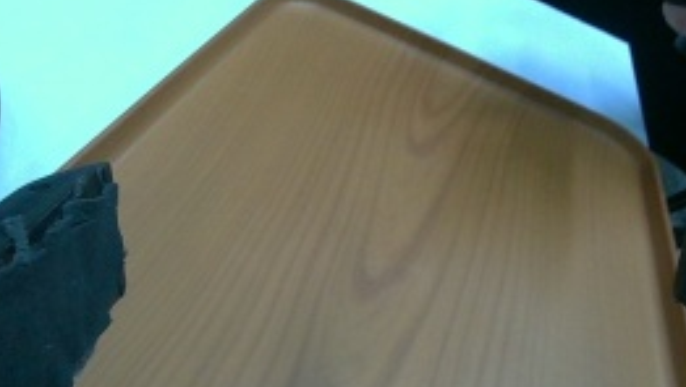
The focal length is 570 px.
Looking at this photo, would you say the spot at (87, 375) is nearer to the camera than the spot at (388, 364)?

yes

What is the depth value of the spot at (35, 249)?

approximately 6.7 cm

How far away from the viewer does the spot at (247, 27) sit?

approximately 32.6 cm

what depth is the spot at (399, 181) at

approximately 28.1 cm

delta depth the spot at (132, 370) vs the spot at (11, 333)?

approximately 11.6 cm

